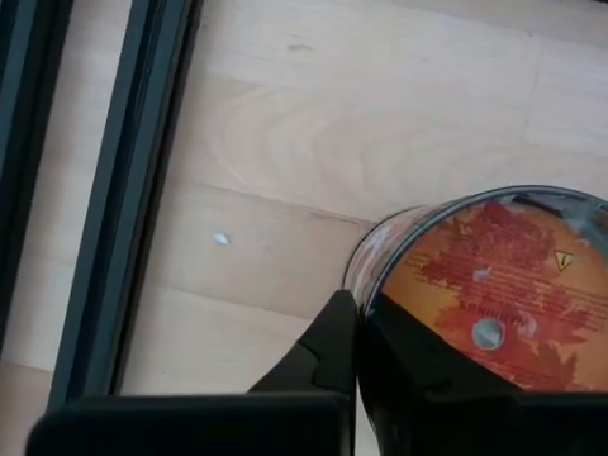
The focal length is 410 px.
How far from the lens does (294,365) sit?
2.59 inches

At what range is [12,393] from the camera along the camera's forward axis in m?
0.166

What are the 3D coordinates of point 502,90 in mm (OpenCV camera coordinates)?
(76, -53, 155)

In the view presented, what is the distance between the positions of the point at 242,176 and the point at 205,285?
0.046m

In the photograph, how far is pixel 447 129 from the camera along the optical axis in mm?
157

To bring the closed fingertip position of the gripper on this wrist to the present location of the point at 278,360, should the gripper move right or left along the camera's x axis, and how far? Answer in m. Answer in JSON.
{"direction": "left", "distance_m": 0.023}

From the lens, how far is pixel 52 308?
169mm

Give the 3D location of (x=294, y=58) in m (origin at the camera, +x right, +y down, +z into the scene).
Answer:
(-0.004, -0.064, 0.157)

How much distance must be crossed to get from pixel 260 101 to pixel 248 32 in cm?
2.6

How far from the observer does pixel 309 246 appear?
0.537 feet

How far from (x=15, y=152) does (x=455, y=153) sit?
16.4 cm

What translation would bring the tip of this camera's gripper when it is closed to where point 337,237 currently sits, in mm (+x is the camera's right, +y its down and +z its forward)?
(1, -17, 54)

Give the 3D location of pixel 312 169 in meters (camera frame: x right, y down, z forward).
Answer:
(0.003, -0.023, 0.161)

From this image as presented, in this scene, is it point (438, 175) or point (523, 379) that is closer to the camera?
point (523, 379)

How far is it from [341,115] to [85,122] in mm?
101

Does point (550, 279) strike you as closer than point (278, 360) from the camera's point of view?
Yes

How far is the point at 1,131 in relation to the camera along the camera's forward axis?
147 millimetres

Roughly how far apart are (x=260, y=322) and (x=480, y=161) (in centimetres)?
10.8

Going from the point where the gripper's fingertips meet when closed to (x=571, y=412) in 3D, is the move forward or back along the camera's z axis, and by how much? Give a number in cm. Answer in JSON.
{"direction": "back", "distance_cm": 7.5}

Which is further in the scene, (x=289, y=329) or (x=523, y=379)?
(x=289, y=329)

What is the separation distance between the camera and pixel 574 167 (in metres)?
0.157

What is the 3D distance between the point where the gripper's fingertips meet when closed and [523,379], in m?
0.056

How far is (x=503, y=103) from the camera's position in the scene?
0.155m

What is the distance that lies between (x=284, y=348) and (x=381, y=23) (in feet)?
0.435

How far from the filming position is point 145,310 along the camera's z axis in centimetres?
16.8
